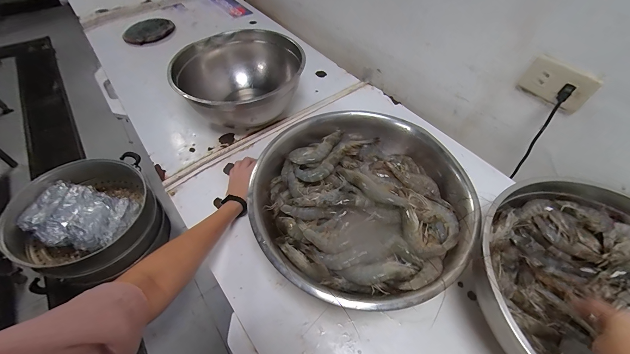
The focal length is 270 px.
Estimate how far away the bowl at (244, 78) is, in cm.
72.3
